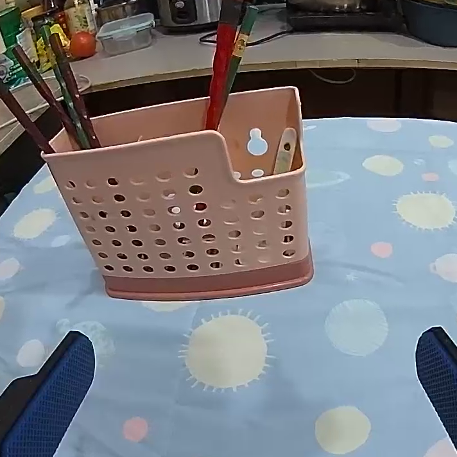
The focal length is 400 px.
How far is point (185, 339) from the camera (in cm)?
29.5
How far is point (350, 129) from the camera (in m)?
0.522
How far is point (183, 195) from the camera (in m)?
0.265
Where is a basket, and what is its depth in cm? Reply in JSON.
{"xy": [169, 206], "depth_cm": 27.0}
